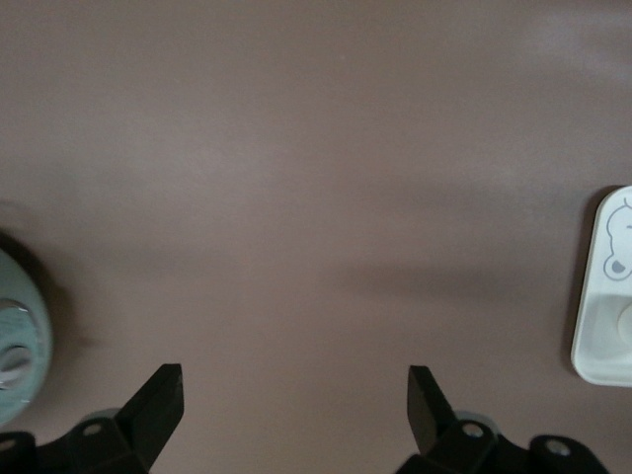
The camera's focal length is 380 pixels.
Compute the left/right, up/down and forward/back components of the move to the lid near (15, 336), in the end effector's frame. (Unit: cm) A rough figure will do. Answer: The hand-frame displacement from the fingertips to the lid near (15, 336) is 29 centimeters to the left, 5 centimeters down and 21 centimeters forward.
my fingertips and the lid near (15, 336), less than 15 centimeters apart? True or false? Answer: False
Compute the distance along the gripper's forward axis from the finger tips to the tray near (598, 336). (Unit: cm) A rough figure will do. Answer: Around 26 centimeters to go.
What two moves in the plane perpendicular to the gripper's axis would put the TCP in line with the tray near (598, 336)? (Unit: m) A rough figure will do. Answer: It's 0.32 meters to the right and 0.07 meters down.
